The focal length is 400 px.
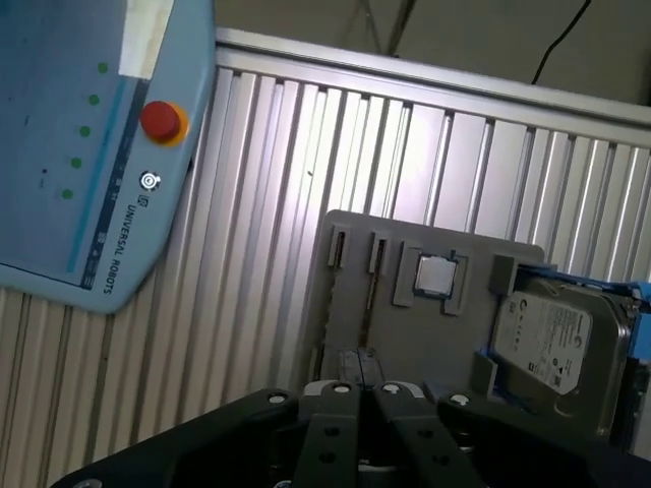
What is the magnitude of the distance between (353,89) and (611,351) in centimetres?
28.4

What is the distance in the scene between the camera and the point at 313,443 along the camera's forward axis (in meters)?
0.084

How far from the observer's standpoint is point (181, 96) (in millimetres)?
333

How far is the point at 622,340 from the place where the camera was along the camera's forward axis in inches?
8.98

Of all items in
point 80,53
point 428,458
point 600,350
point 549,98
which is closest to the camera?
point 428,458

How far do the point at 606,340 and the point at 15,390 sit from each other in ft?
1.622

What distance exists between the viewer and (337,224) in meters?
0.366

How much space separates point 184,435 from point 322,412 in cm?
3.3

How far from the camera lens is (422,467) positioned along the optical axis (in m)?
0.075

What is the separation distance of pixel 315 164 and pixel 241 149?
0.228 feet

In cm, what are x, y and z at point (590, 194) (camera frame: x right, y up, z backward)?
(25.0, 5.1, -37.7)

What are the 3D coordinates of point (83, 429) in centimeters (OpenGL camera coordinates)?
(-23.2, -17.3, -38.1)

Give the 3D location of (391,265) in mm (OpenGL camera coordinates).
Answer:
(59, -16, -366)

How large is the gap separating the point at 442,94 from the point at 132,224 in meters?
0.299

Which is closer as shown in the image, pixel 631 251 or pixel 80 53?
pixel 80 53

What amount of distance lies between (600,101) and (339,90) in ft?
0.800

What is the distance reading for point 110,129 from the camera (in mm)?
336

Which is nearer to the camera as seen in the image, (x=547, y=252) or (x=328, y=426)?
(x=328, y=426)

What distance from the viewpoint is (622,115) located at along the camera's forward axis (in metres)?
0.370

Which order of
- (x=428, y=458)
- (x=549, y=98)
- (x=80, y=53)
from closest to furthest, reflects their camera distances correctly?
(x=428, y=458) < (x=80, y=53) < (x=549, y=98)

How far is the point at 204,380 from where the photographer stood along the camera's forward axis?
0.380m

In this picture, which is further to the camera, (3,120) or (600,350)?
(3,120)

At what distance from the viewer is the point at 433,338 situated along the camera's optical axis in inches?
14.69
